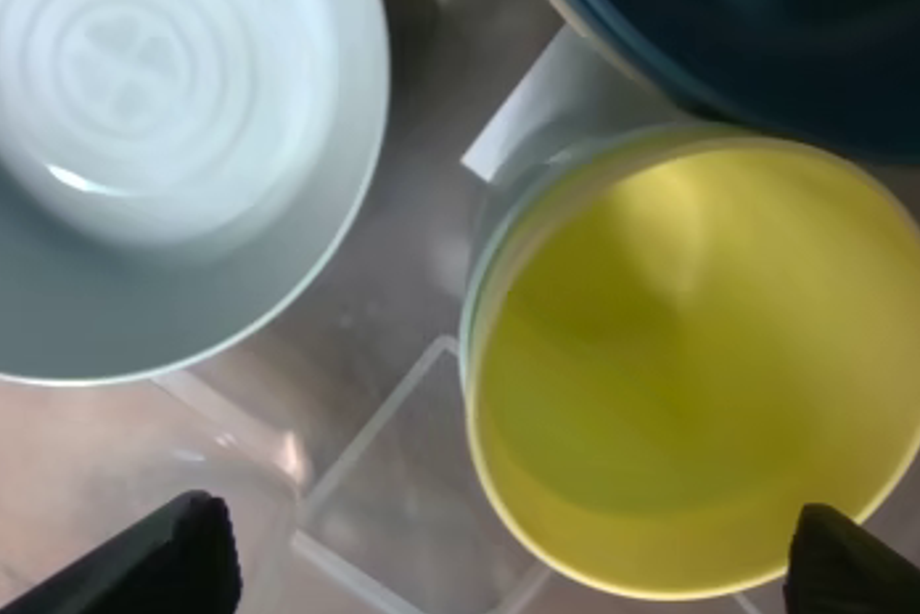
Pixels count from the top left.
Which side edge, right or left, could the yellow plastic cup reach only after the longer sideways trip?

Left.

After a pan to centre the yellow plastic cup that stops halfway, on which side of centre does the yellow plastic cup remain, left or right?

Right.

